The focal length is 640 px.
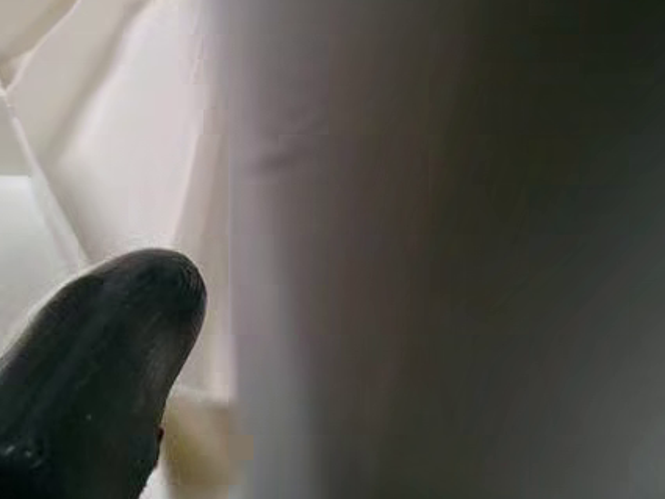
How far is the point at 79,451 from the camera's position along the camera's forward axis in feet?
0.207

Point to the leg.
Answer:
(485, 210)

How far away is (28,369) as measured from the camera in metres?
0.064

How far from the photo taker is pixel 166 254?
0.291 feet

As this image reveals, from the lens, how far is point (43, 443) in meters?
0.059

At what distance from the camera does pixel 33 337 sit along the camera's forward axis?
7.0 centimetres

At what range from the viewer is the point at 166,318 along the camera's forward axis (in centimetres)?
8.1
